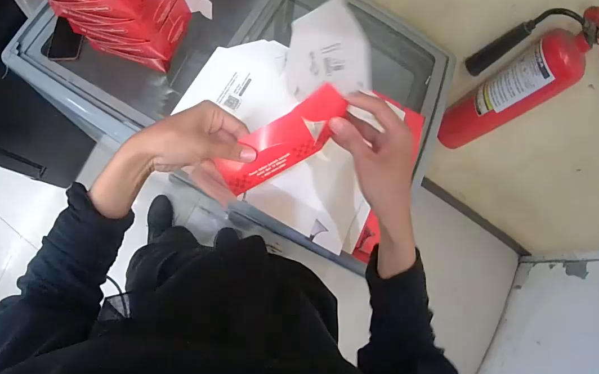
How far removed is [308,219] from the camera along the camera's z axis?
1.816ft

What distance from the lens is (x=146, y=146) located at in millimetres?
310

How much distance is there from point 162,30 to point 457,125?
76.3cm

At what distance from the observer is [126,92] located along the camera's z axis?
3.881ft

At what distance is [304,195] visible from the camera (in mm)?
563

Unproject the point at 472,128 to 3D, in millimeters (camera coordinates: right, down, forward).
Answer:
(472, -138, 841)

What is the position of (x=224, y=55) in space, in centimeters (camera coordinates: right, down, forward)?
(-12.7, -22.9, 56.6)

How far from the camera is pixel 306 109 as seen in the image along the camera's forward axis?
34.8 cm

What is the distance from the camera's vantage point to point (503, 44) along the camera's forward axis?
24.42 inches

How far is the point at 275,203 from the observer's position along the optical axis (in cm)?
55.4

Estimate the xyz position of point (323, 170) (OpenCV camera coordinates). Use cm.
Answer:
(4.0, -2.6, 57.5)

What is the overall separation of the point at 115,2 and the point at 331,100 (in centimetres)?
33.7

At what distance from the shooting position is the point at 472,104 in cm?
80.7

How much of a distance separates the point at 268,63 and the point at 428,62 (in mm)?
415

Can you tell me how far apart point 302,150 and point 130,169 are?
0.178m

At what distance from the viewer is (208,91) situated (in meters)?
0.555

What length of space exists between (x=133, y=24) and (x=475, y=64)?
72.1 cm
